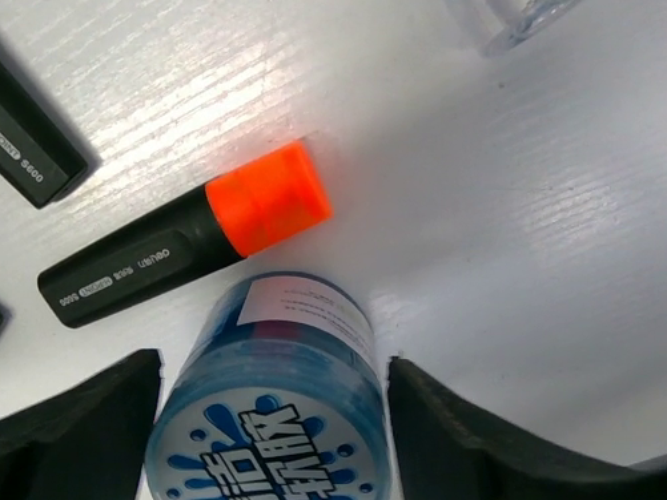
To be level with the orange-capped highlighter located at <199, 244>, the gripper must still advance 0.04 meters.
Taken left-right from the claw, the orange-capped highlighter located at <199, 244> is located 0.02 meters to the left.
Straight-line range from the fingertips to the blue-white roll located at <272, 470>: 0.03 meters.
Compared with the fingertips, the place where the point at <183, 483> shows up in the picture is lower.
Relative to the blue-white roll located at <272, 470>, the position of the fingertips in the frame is higher.
